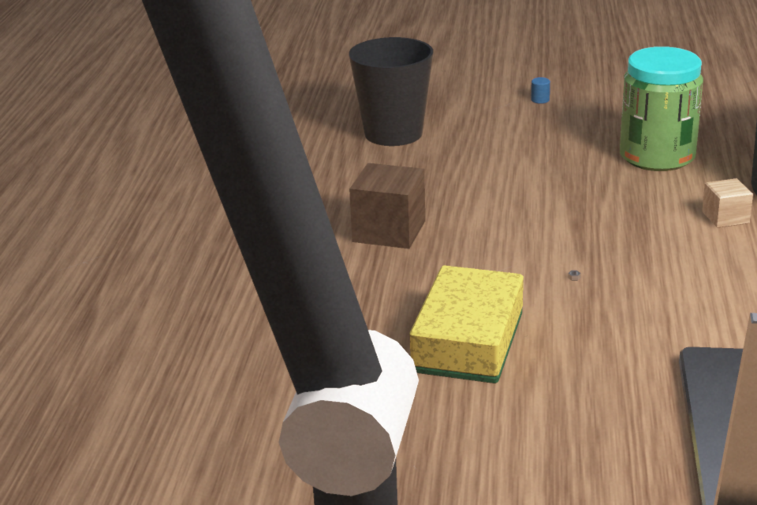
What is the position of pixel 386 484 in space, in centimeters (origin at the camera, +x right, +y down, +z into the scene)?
(0.4, 12.2, 68.3)

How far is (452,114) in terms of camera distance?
4.838 feet

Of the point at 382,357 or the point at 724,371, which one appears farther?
the point at 724,371

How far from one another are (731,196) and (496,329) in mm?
325

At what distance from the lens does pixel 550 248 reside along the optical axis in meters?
1.199

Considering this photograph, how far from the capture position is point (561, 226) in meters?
1.234

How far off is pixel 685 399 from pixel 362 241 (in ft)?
1.197

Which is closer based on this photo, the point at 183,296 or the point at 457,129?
the point at 183,296

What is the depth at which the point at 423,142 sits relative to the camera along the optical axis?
4.629 ft

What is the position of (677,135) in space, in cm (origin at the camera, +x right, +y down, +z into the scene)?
(30.1, -11.8, 130.4)

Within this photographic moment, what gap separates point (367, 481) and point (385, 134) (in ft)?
2.557

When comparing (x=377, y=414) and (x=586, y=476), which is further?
(x=586, y=476)

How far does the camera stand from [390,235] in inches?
47.49

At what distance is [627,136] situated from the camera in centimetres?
132.9

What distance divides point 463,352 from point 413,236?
0.230 metres

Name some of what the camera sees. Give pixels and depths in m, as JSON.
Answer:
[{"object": "sponge", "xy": [467, 323], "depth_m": 1.022}, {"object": "jar", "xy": [661, 108], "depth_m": 1.289}]

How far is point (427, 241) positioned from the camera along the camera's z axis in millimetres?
1218

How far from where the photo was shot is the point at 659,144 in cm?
130.9
